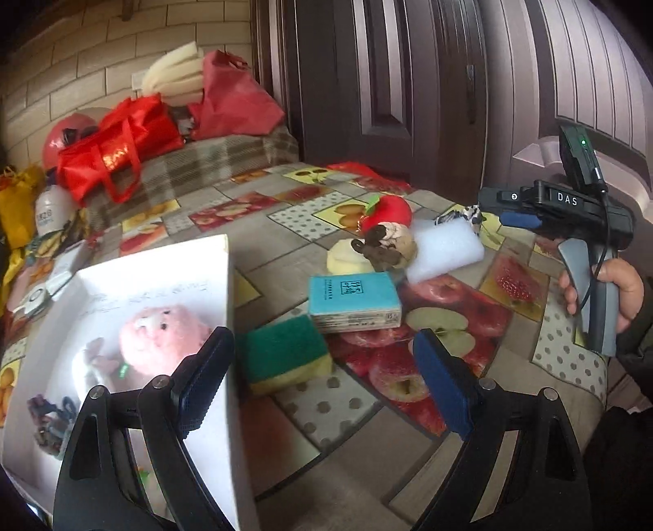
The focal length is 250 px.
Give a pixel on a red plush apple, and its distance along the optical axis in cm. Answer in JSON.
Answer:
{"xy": [387, 213], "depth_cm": 26.8}

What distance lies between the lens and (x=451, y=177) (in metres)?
0.51

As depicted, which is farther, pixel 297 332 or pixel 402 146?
pixel 402 146

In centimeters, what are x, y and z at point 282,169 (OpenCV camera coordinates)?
(-11.2, -27.1, 65.8)

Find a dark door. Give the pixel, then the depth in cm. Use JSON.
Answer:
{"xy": [407, 82], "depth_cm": 58.7}

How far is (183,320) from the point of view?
162 mm

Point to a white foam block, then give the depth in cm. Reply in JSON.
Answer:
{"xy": [444, 253], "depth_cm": 23.1}

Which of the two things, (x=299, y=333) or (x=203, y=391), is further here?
(x=299, y=333)

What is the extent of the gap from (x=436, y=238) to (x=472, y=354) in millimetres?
124

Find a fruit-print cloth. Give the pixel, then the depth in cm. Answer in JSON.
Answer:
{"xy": [261, 208], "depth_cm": 43.6}

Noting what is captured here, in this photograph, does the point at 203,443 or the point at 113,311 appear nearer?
the point at 203,443

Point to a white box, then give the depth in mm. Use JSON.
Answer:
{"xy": [134, 286], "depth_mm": 257}

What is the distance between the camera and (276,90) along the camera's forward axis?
2.528 feet

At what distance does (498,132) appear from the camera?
0.46 m

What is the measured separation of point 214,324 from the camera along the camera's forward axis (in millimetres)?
209

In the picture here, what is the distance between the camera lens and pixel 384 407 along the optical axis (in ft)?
0.47

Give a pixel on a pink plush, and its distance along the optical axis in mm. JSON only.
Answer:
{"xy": [163, 339], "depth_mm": 141}

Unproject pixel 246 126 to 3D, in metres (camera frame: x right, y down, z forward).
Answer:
(-0.234, -0.428, 0.657)

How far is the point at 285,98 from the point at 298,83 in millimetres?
98

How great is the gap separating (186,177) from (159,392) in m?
0.75

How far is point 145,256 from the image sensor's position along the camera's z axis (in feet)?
0.83

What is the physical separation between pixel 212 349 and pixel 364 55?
0.96 m

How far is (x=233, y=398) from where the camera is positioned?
0.437ft
